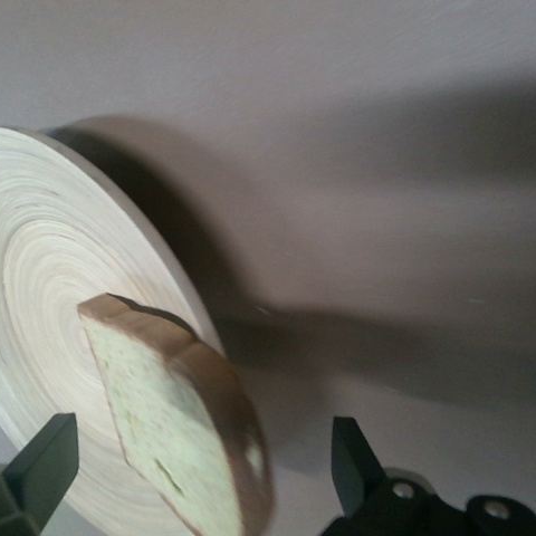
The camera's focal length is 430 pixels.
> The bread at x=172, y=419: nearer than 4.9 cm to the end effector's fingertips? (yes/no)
Yes.
